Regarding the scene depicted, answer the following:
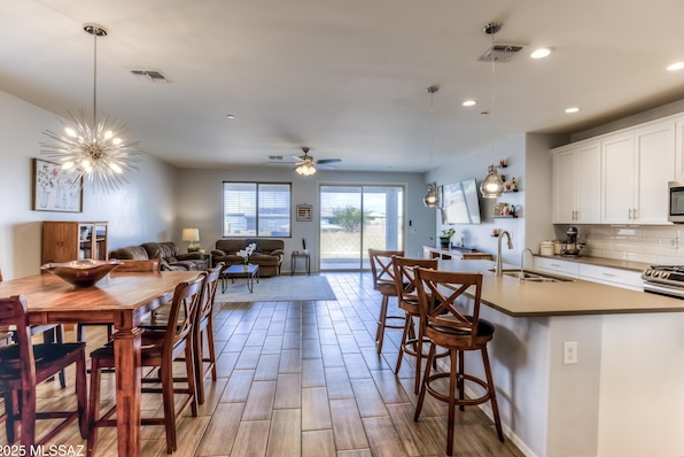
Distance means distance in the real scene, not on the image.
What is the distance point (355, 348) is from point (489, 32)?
305cm

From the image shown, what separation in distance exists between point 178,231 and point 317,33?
7863 millimetres

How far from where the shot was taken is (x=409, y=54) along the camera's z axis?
2.75 m

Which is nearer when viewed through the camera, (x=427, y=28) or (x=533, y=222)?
(x=427, y=28)

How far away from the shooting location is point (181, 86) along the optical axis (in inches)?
136

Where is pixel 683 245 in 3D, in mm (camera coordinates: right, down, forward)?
(3613, 175, 3607)

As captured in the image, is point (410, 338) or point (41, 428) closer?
point (41, 428)

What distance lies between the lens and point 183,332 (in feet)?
7.48

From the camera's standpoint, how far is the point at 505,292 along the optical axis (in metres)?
2.25

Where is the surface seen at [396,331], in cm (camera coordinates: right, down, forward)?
(67, 124, 424)

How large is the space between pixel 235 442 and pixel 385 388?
3.92 ft

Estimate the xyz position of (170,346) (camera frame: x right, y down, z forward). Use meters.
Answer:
(-1.00, 0.69, 2.07)

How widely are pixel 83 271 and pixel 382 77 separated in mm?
2765

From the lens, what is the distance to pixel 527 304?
75.1 inches

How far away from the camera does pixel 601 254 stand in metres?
4.63

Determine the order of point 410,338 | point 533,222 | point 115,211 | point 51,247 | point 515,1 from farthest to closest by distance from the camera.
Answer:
point 115,211, point 533,222, point 51,247, point 410,338, point 515,1

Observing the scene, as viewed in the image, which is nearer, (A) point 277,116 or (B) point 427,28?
(B) point 427,28

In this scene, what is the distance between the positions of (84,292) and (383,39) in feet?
8.58

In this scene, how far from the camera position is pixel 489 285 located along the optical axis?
98.6 inches

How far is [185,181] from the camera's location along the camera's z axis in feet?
29.6

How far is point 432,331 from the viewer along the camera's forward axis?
7.31 ft

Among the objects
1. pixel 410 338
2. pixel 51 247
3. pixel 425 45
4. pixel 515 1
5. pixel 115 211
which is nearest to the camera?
pixel 515 1

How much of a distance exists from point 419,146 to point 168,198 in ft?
19.8
